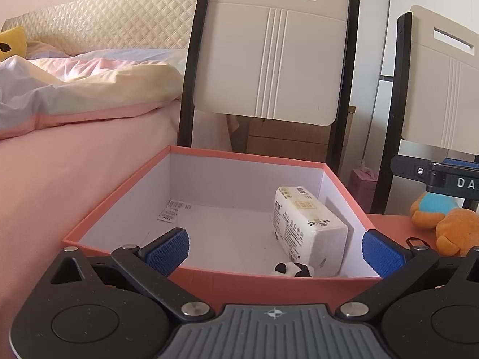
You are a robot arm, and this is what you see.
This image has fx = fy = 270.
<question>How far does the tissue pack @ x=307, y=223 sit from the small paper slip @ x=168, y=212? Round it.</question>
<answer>The distance is about 26 cm.</answer>
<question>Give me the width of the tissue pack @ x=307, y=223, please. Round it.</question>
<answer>roughly 9 cm</answer>
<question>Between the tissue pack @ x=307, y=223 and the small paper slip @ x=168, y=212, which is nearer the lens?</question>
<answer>It's the tissue pack.</answer>
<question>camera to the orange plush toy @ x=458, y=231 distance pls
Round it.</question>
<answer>34 cm, roughly.</answer>
